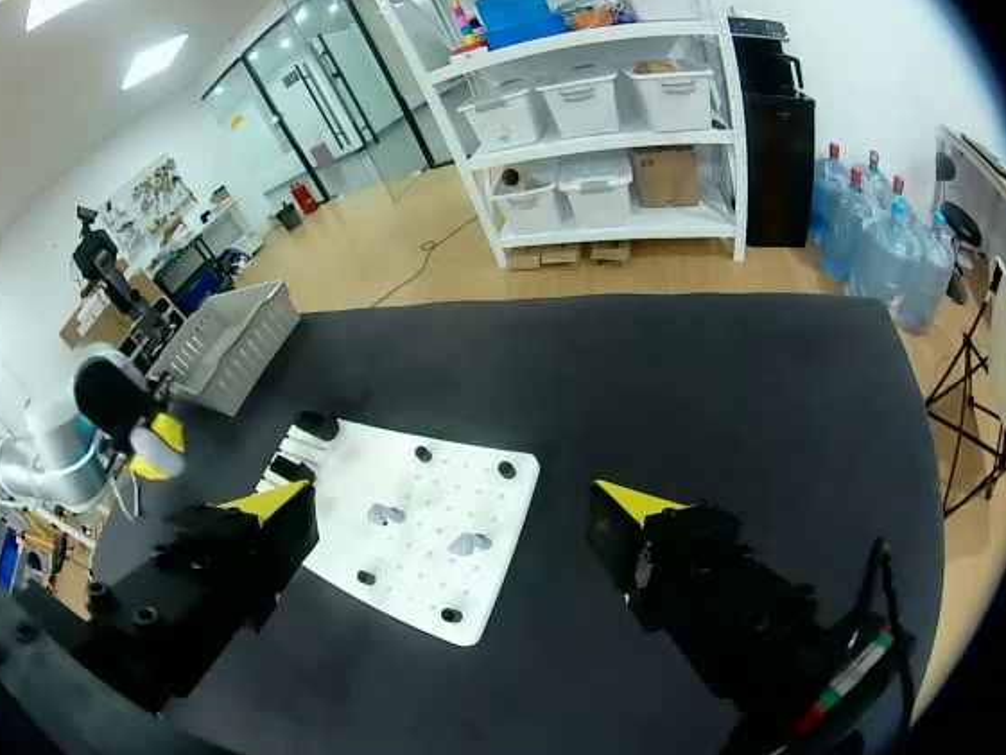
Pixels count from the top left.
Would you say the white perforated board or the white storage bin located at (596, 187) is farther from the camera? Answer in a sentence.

The more distant is the white storage bin.

